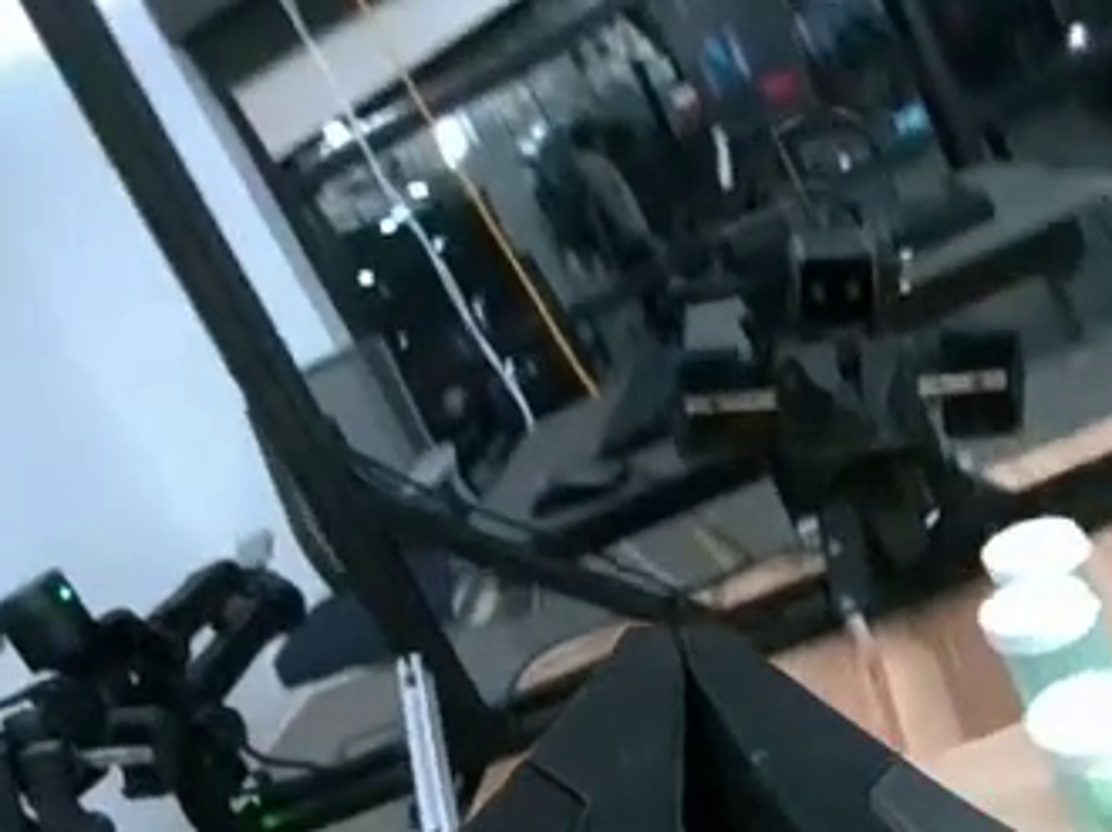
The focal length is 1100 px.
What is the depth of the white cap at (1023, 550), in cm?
28.7
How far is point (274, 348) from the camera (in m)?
0.783
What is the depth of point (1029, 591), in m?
0.277
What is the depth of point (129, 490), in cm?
321.3
